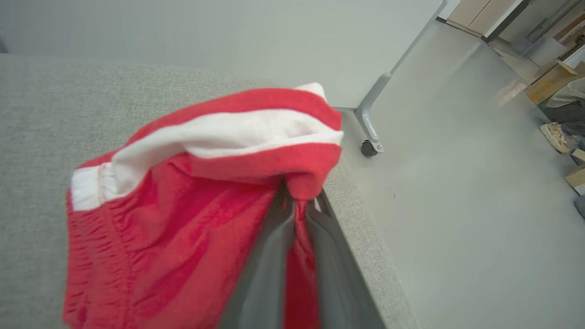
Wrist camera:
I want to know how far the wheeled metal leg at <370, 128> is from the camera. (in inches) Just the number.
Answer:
33.4
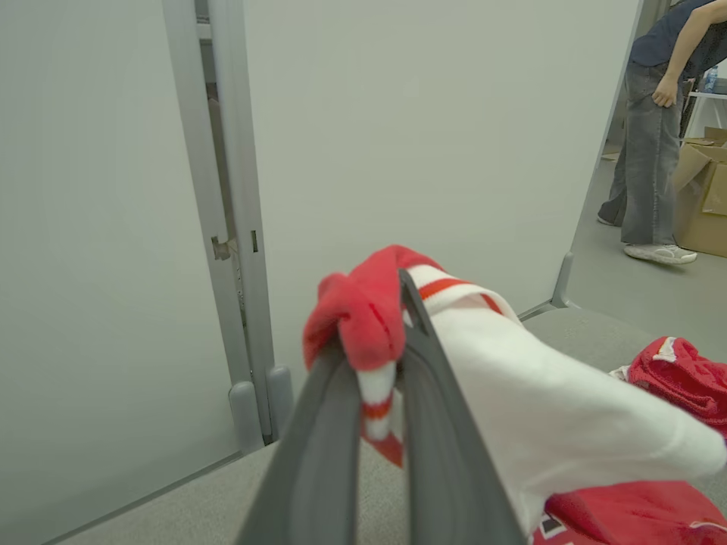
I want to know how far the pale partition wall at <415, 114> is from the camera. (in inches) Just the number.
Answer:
23.4
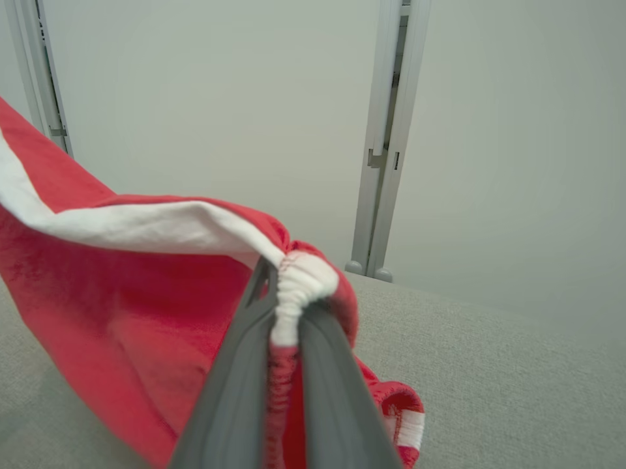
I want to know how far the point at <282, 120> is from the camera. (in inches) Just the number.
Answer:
28.3
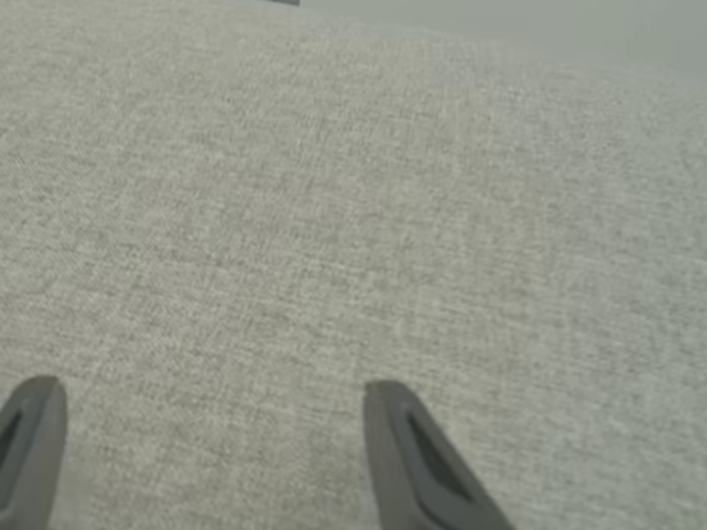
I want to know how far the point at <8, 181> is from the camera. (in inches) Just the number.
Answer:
5.9
